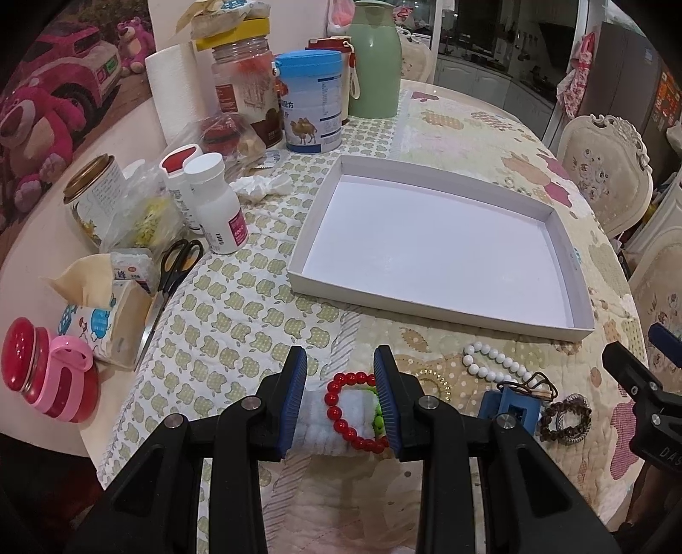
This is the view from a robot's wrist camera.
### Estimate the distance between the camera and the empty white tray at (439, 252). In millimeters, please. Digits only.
273

